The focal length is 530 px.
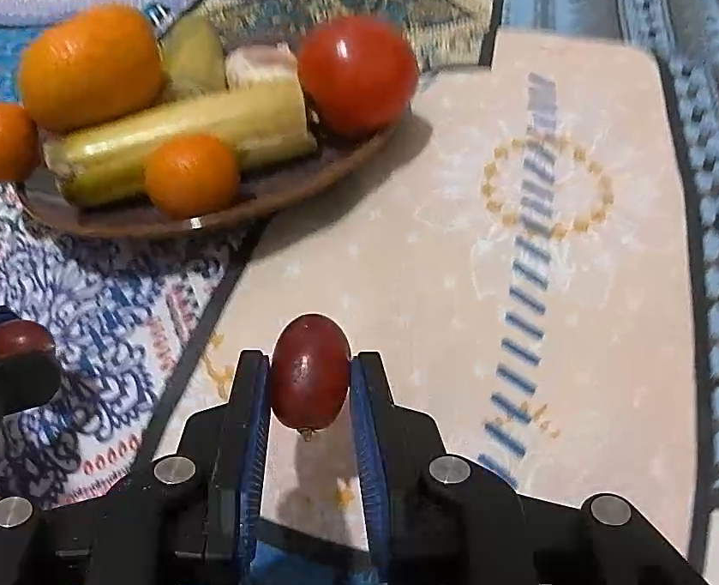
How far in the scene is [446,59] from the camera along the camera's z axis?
10.07 inches

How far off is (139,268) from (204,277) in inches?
1.29

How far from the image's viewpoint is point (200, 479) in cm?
7.7

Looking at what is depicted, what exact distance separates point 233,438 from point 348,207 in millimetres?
130

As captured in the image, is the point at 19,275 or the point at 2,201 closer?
the point at 19,275

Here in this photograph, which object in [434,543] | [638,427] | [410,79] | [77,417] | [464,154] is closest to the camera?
[434,543]

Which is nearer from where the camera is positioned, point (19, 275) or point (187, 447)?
point (187, 447)

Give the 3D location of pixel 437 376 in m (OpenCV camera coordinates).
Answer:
(0.024, 0.026, 0.163)

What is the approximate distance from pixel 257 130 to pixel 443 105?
0.089m

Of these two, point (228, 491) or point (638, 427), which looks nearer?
point (228, 491)

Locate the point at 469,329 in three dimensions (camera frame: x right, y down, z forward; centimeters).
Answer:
(3.6, 1.2, 17.1)

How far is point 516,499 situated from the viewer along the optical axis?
0.075 m

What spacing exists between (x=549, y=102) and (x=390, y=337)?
0.446 feet

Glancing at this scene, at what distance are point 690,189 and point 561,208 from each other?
61mm

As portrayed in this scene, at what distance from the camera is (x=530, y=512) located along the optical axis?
0.077m

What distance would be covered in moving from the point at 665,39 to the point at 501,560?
345 millimetres

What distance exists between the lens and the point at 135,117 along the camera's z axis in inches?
7.53

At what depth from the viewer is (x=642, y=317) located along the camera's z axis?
0.535 feet

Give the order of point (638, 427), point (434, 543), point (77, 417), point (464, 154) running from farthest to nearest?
point (464, 154)
point (77, 417)
point (638, 427)
point (434, 543)

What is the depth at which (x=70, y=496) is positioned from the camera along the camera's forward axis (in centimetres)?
14.6

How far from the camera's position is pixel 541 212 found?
0.192 meters

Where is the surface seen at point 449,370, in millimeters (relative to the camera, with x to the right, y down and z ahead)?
(28, 24, 164)

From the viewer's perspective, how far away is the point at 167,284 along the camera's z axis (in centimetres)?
19.0
